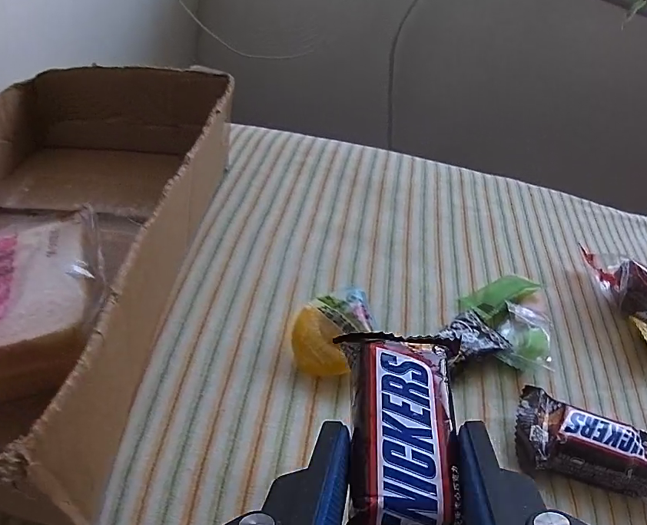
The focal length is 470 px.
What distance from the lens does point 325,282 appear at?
0.239 m

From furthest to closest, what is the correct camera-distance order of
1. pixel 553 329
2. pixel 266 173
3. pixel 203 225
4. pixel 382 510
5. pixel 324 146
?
pixel 324 146
pixel 266 173
pixel 203 225
pixel 553 329
pixel 382 510

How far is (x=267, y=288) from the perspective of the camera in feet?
0.759

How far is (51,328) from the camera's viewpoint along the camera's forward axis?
0.497ft

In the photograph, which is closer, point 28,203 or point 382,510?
point 382,510

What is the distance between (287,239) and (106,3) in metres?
0.326

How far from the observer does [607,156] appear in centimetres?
65.2

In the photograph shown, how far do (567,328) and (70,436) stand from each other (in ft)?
0.789

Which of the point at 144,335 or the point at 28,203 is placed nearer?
the point at 144,335

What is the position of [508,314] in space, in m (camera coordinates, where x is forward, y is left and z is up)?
(0.221, -0.091, -0.025)

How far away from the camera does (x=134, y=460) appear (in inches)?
6.17

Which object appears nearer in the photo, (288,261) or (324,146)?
(288,261)

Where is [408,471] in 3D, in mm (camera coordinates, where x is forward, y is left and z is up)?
(100, -19, -48)

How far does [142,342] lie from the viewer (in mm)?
176

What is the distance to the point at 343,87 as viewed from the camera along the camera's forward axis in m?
0.652

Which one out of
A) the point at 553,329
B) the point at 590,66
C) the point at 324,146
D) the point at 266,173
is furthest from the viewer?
the point at 590,66

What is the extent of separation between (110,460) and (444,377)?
0.395 ft

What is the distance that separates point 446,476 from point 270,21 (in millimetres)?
646

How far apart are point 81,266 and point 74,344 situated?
0.103ft

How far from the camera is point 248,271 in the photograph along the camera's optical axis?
0.785 ft

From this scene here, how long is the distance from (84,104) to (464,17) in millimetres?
492

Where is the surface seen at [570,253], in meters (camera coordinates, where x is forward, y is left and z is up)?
(0.287, -0.164, 0.009)

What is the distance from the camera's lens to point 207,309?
0.216 metres
